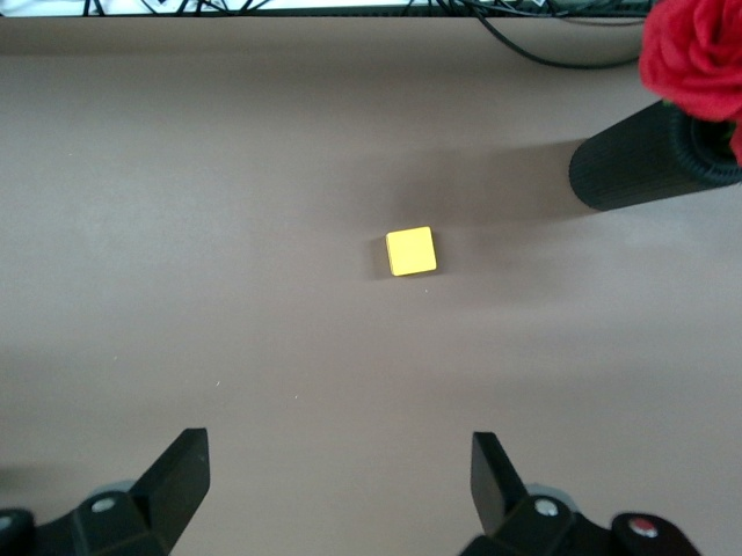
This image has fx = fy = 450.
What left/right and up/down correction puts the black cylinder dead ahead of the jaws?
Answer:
Right by 25.7 cm, then up by 14.1 cm.
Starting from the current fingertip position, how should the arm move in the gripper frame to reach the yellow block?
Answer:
Right by 5.6 cm, then up by 5.3 cm, then forward by 35.6 cm.
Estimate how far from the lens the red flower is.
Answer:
Approx. 28.0 cm.
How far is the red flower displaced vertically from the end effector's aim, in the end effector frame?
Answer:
Up by 18.8 cm.
